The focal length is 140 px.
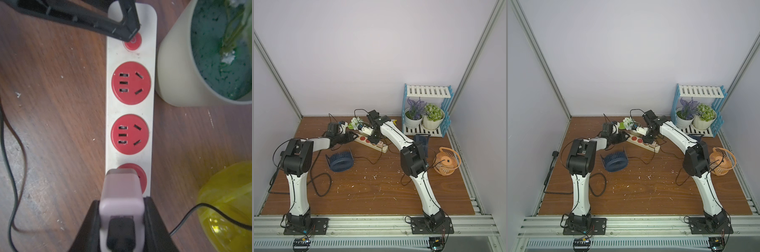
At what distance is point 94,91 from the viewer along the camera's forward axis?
0.16m

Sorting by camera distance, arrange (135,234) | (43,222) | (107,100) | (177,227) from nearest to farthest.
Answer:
(135,234) < (107,100) < (43,222) < (177,227)

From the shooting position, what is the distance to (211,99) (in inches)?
4.20

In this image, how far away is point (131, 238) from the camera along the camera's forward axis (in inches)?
2.44

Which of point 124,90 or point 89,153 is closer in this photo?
point 124,90

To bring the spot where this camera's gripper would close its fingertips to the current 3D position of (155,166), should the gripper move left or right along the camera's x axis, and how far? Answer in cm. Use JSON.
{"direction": "right", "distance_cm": 4.3}

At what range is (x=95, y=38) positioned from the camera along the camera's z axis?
0.15 metres

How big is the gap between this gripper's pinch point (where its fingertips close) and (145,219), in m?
0.03

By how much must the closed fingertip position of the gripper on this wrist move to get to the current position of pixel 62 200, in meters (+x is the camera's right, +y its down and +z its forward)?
(-0.067, 0.030, 0.065)

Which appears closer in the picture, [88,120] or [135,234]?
[135,234]

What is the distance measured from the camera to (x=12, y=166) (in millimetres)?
147

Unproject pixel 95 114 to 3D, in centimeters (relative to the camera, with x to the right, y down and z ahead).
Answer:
(-3.5, -1.2, 15.9)

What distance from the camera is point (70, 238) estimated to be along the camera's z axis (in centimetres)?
16.3

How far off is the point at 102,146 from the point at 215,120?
0.490ft

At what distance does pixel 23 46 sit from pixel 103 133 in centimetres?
12.2

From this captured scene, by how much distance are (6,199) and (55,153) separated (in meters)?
0.07

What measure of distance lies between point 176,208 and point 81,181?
127 mm

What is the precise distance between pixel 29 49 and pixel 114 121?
0.12 meters

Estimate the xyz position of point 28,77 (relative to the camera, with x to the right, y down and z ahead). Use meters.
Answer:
(-0.105, -0.049, 0.144)

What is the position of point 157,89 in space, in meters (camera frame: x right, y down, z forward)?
(0.035, -0.038, 0.163)

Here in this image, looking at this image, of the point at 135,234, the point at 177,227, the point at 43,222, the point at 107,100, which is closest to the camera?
the point at 135,234

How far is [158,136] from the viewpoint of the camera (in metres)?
0.18

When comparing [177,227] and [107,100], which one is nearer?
[107,100]

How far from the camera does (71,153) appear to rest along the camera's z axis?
158 millimetres

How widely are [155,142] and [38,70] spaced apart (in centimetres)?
15.4

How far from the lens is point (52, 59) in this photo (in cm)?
14.7

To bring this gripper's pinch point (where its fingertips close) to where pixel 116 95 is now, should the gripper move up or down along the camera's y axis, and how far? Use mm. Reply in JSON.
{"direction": "up", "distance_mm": 76}
